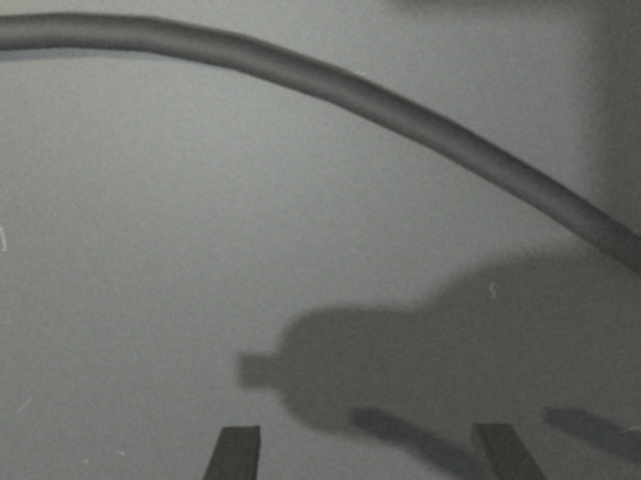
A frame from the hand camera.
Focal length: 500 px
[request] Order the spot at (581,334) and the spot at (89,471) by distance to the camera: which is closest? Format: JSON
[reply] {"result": "spot at (581,334)"}
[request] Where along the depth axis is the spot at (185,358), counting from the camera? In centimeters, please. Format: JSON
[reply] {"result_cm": 13.6}
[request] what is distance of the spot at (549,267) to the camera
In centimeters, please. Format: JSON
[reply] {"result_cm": 12.0}
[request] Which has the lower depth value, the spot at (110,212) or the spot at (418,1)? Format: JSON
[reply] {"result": "spot at (418,1)"}
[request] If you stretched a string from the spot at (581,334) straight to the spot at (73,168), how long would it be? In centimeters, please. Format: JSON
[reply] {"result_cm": 13.1}
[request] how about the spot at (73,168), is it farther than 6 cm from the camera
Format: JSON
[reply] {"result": true}
